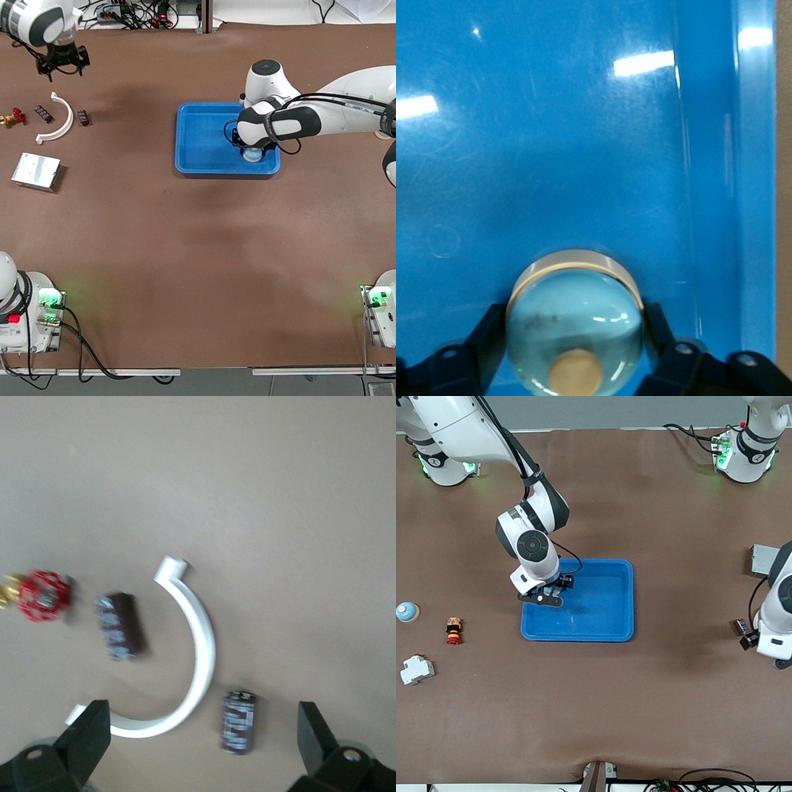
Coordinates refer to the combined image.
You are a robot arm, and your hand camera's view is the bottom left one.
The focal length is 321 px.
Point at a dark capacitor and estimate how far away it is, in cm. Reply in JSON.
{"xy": [239, 722], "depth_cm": 26.8}
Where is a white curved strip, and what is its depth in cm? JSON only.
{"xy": [198, 643], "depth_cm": 27.6}
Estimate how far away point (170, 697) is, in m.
0.313
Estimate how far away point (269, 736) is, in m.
0.288
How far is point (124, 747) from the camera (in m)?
0.328
